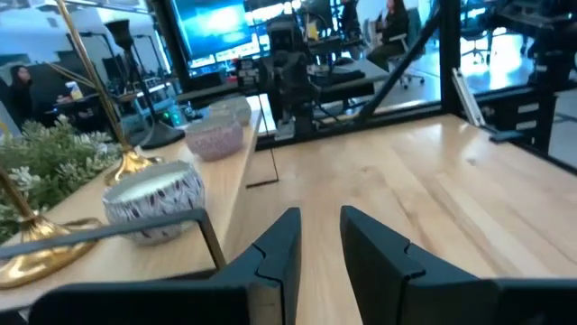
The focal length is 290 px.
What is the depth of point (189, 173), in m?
0.191
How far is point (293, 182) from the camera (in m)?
0.556
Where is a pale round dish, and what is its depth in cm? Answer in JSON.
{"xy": [213, 139], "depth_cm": 30.1}
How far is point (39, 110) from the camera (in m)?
3.632
